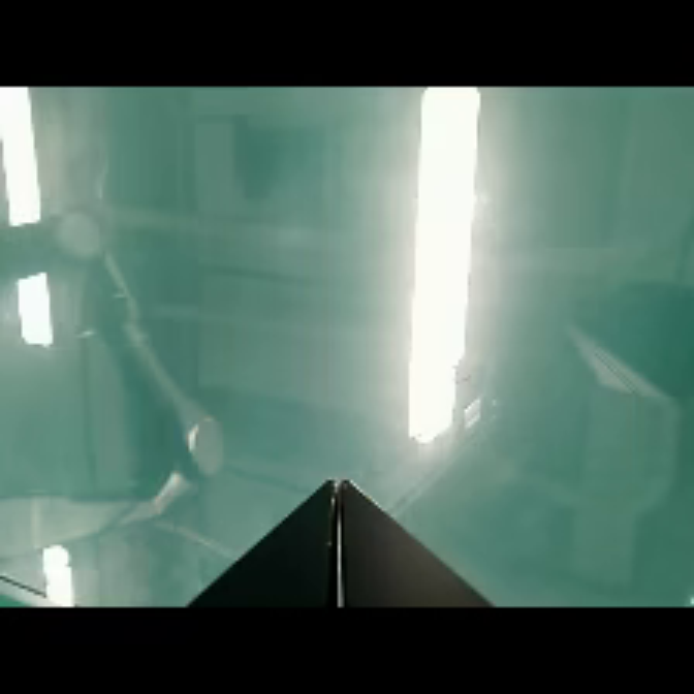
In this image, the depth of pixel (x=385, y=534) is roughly 133 millimetres.
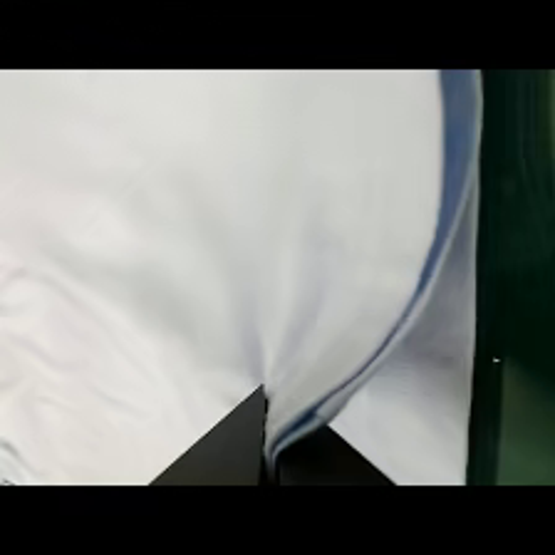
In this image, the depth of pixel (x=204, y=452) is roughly 122 millimetres.
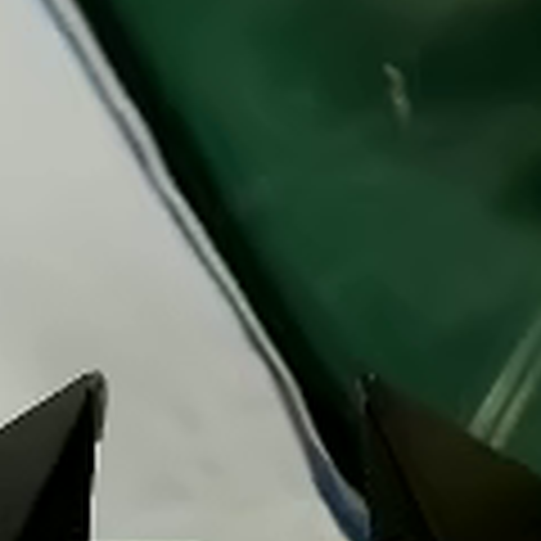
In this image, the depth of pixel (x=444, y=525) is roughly 125 millimetres.
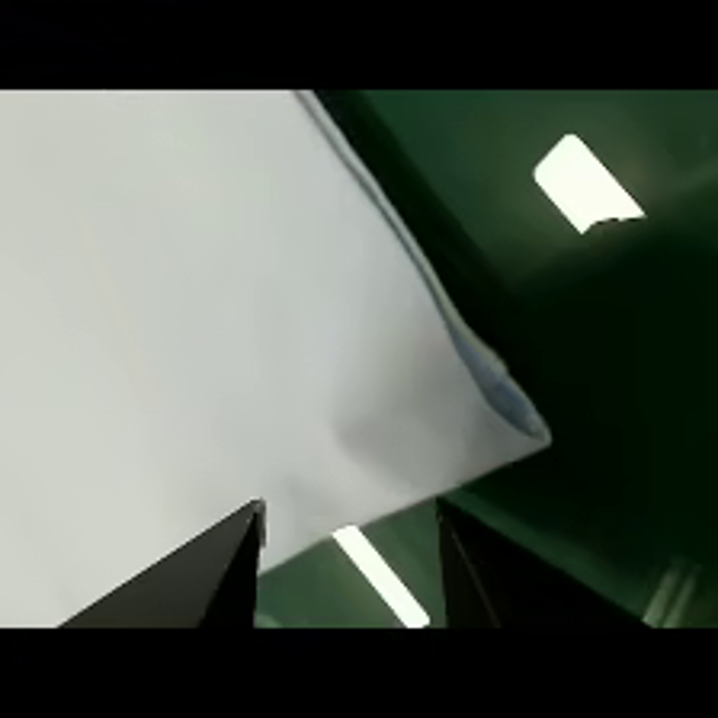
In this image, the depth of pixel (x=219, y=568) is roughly 132 millimetres.
